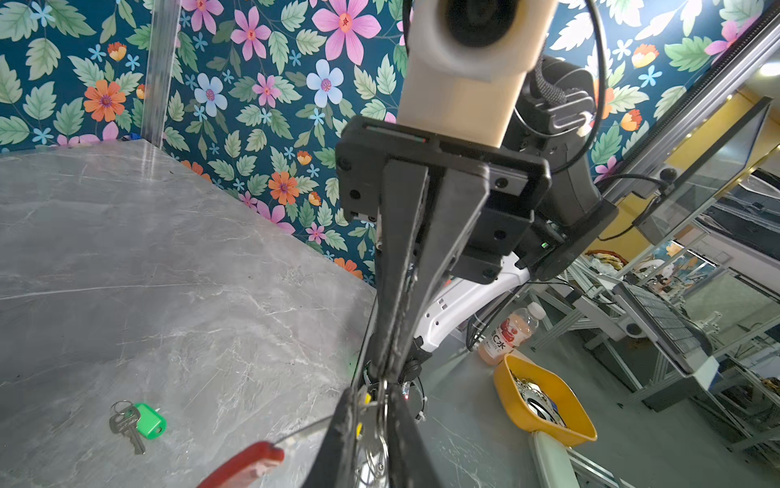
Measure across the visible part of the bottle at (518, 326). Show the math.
Actual size ≈ 19.6 cm
Edges: (484, 360), (540, 306)
Apparent size = √((540 - 484)² + (360 - 306)²) = 78 px
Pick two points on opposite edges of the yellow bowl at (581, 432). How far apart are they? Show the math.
Actual size ≈ 25.9 cm
Edges: (494, 380), (594, 427)
Apparent size = √((594 - 494)² + (427 - 380)²) = 110 px
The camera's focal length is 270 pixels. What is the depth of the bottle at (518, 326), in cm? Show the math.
Depth = focal length × actual size / apparent size = 270 × 19.6 / 78 = 67.8 cm
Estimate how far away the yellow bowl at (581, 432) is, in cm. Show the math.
Depth = focal length × actual size / apparent size = 270 × 25.9 / 110 = 63.6 cm
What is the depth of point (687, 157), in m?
0.519
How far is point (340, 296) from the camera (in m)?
0.648
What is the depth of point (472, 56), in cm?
8.2
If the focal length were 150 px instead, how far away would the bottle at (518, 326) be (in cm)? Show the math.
Depth = focal length × actual size / apparent size = 150 × 19.6 / 78 = 37.7 cm
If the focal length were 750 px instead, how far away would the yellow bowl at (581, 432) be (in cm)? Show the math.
Depth = focal length × actual size / apparent size = 750 × 25.9 / 110 = 176.6 cm
